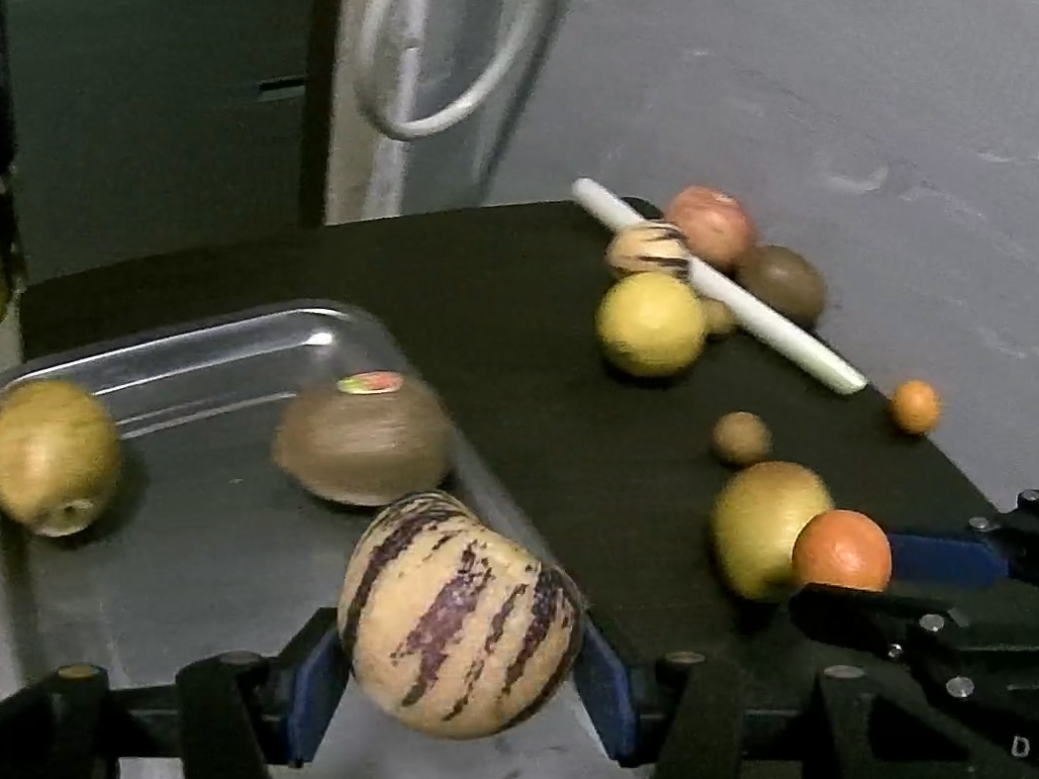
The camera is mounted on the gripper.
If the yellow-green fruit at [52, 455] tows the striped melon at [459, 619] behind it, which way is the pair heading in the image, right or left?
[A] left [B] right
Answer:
[A] left
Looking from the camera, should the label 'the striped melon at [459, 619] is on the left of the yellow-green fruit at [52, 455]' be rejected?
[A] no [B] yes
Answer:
[B] yes
